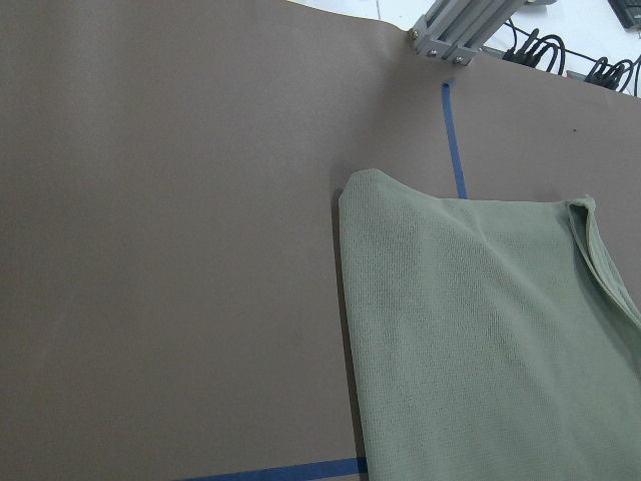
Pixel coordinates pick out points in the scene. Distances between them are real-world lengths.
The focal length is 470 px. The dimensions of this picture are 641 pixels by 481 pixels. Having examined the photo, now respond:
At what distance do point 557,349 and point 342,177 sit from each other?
24.7 cm

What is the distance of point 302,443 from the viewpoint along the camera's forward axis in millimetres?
307

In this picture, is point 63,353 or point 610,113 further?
point 610,113

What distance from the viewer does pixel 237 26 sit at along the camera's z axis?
1.314 feet

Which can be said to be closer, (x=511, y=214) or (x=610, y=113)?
(x=511, y=214)

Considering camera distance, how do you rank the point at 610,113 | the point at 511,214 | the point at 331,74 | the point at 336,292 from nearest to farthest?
the point at 336,292
the point at 331,74
the point at 511,214
the point at 610,113

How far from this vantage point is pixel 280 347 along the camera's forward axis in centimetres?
32.3

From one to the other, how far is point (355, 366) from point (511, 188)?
25.6cm

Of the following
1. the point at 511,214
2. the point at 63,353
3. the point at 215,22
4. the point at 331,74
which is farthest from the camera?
the point at 511,214

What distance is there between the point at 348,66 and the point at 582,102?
0.322 meters

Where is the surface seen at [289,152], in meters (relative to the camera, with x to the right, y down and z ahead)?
(-0.025, -0.074, 0.380)

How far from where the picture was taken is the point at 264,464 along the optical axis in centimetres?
29.4

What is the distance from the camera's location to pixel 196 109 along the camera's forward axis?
359 mm

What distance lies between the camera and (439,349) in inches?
14.60

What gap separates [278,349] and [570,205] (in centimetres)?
34.5

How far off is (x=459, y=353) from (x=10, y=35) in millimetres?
407

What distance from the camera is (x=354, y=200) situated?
1.237 feet

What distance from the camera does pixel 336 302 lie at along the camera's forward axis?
353 millimetres

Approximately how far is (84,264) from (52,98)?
0.396 ft

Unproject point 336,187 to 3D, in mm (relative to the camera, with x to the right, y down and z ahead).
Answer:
(13, -46, 389)

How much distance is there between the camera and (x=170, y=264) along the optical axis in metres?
0.313

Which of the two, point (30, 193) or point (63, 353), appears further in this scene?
point (30, 193)

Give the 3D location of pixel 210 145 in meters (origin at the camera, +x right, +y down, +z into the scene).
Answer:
(-0.084, -0.074, 0.354)
